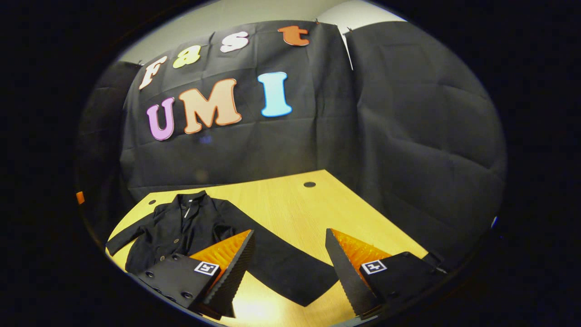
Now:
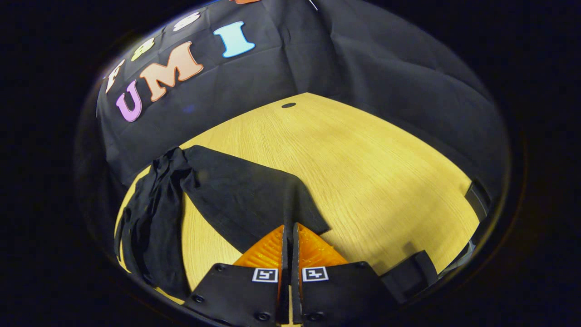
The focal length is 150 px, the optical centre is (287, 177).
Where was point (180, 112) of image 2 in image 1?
[210, 155]
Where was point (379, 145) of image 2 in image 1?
[370, 237]
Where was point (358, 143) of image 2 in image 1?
[357, 234]
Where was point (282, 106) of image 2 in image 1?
[304, 184]
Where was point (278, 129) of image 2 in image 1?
[301, 211]
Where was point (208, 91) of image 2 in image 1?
[240, 146]
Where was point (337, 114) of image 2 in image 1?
[347, 204]
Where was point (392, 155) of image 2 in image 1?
[377, 244]
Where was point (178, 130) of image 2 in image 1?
[202, 170]
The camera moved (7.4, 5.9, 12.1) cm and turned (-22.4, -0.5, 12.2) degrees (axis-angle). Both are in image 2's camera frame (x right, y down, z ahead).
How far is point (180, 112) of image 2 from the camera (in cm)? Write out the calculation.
In image 1: (210, 155)
Lens distortion: too large to triangulate
Estimated depth ≈ 57.8 cm
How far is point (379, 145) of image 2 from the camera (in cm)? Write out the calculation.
In image 1: (370, 237)
Lens distortion: too large to triangulate
Estimated depth ≈ 22.5 cm
